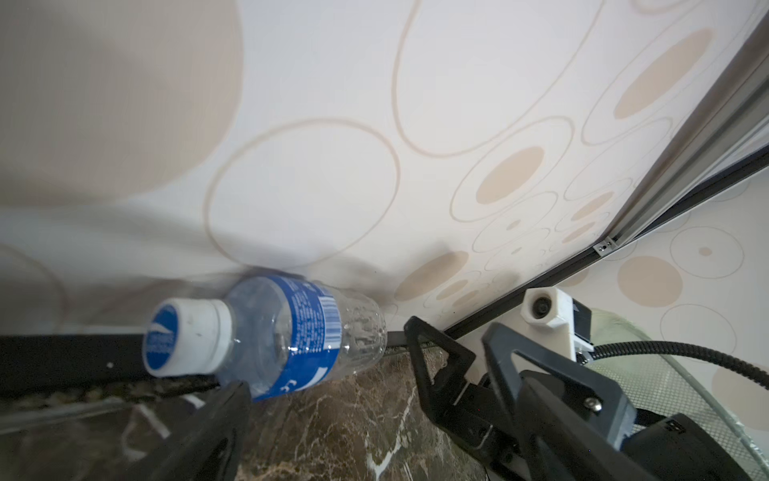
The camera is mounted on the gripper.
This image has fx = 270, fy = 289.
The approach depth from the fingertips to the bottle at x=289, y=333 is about 4.1 cm.
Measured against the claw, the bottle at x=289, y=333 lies left.
